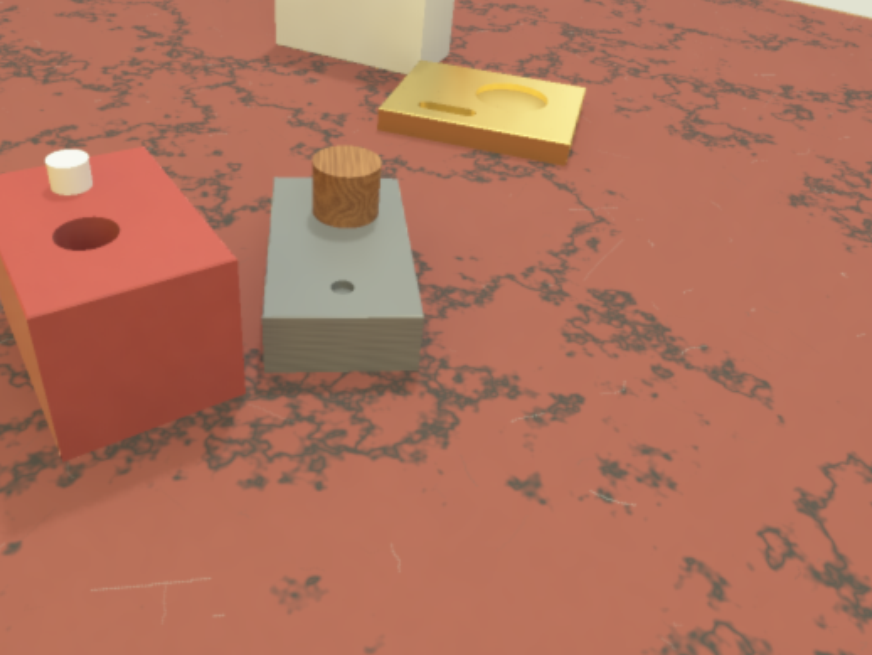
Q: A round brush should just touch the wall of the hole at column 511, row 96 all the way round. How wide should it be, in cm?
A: Roughly 4 centimetres.
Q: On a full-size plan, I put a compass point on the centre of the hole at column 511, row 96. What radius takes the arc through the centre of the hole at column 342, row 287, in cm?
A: Roughly 20 centimetres.
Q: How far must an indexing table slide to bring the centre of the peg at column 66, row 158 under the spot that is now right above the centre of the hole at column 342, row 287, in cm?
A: Roughly 8 centimetres.
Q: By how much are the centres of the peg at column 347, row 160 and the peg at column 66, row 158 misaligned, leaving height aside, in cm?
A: Roughly 9 centimetres.
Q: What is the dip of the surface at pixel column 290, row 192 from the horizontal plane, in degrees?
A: Roughly 0°.
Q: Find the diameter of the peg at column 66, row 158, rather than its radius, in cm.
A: Roughly 1 centimetre.
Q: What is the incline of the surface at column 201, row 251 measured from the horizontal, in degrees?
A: Roughly 0°.
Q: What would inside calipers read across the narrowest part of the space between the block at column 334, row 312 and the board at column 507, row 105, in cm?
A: Roughly 8 centimetres.
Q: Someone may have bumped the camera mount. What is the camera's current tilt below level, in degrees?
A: Roughly 39°.
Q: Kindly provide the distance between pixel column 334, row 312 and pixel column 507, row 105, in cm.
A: Roughly 21 centimetres.
